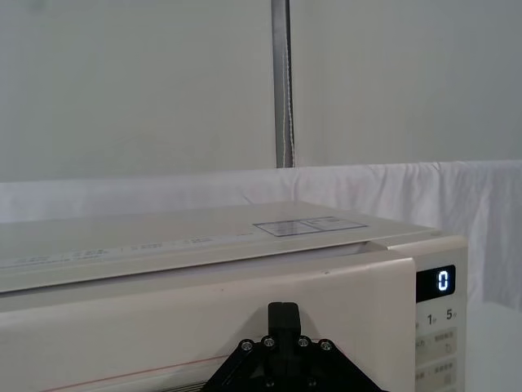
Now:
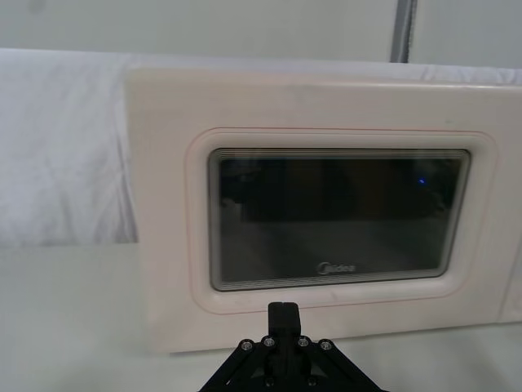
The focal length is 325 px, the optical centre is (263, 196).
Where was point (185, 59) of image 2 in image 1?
[10, 188]
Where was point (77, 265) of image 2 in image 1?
out of view
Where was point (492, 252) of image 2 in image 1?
out of view
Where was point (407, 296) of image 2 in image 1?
out of view
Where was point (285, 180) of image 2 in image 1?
out of view
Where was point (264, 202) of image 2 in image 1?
out of view
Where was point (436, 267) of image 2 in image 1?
out of view
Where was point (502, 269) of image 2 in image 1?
out of view
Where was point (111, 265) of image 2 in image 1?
out of view
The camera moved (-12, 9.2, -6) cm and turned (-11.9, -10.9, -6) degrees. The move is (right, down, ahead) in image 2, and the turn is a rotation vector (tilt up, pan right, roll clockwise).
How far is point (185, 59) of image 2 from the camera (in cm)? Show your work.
In image 1: (10, 188)
Lens distortion: small
With the camera's turn undone = (10, 188) rotated by (11.9, 10.9, 6) degrees = (96, 103)
Disparity in x = 96 - 185 = -89 px
Pixels from centre = 96 - 263 = -167 px
Depth = (focal length * move right - pixels from centre * move ahead) / disparity = (325 * (-12) - (-167) * (-6)) / (-89) = (-3900 - 1002) / (-89) = -4902 / (-89) = 55.1 cm
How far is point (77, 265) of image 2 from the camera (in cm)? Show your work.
In image 1: out of view, so can't triangulate
Depth by eye ≈ 46.4 cm
